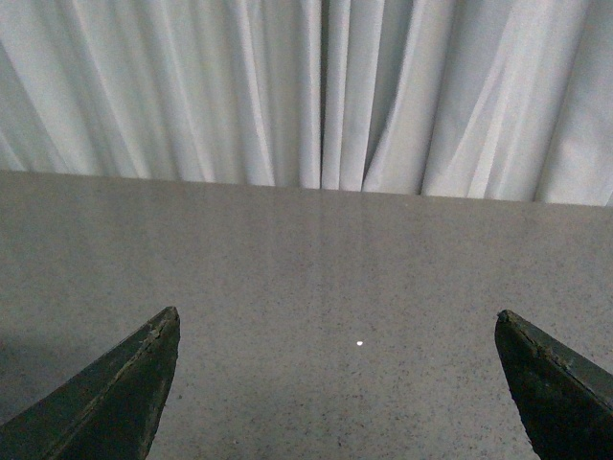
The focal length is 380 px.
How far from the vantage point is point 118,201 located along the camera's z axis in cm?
64.9

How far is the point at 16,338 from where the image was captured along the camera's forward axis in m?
0.386

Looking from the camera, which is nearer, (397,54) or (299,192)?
(397,54)

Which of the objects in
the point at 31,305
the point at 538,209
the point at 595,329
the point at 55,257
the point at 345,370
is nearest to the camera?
the point at 345,370

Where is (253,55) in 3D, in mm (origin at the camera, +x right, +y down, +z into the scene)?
(-79, -267, 564)

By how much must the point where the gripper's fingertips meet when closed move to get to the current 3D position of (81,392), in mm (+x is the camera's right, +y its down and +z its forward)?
(-48, 6, -33)

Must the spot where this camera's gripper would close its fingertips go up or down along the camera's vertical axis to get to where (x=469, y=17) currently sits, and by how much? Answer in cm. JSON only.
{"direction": "up", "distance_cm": 29.6}

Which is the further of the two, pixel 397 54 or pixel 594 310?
pixel 397 54

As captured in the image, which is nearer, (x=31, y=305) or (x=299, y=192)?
(x=31, y=305)

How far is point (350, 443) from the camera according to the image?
28.8cm

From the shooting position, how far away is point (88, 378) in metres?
0.071

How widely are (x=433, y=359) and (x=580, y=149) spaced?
0.409 m

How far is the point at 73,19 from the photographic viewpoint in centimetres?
58.1

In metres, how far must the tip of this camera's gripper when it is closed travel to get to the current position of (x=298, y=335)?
0.293

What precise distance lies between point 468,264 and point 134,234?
46.5 centimetres

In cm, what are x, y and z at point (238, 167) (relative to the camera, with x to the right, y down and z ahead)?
(-12.8, -12.5, 71.0)

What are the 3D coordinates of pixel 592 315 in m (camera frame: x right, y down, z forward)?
(0.300, 0.085, 0.396)

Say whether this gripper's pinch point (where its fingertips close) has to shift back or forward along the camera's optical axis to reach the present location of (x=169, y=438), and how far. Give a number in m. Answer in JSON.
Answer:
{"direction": "forward", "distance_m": 0.194}

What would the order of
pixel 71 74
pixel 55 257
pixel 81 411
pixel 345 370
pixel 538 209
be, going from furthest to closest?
pixel 71 74
pixel 538 209
pixel 55 257
pixel 345 370
pixel 81 411

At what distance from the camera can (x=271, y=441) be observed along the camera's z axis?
0.954 ft

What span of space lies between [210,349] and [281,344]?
69mm

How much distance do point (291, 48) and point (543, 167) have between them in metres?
0.428

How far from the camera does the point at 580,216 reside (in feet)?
1.870

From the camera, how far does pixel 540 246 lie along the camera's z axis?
50.5 cm

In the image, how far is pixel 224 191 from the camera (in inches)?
26.65

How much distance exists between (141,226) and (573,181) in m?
0.656

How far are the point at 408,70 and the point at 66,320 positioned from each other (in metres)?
0.524
